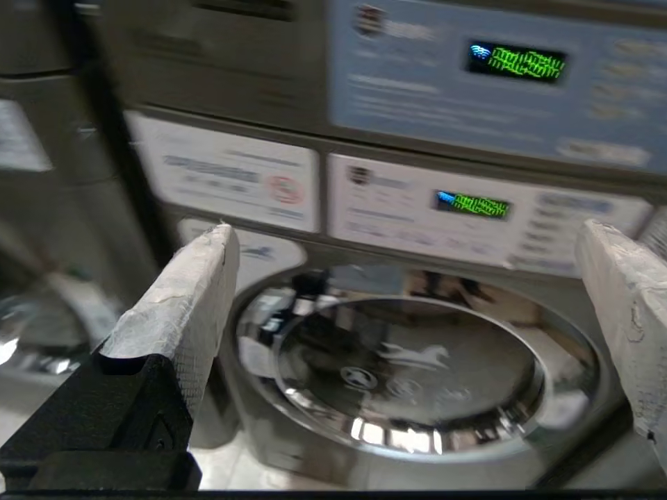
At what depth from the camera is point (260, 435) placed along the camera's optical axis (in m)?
1.013

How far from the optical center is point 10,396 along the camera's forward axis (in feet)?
3.760

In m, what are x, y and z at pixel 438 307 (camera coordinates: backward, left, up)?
(-0.567, -0.134, -0.073)

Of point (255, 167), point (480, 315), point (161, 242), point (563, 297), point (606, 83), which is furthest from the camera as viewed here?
point (161, 242)

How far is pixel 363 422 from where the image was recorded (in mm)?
839

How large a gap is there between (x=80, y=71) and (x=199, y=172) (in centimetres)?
16.0

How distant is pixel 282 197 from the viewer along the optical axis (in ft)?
1.521

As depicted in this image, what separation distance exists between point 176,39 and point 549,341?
53.6 cm

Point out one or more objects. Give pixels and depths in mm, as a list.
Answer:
- chrome washer door (411, 376): 707 mm

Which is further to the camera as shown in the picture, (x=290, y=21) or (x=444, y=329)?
(x=444, y=329)

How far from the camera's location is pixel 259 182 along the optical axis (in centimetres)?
45.7

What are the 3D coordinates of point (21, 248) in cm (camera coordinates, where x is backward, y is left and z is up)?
(-65.2, 42.5, 0.2)

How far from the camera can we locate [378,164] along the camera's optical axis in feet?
1.327

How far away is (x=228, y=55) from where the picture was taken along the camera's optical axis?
0.363m

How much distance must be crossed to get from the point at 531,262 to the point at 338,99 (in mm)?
259

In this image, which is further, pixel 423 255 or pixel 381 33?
pixel 423 255

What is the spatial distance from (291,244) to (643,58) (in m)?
0.364

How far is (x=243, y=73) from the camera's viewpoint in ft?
1.216
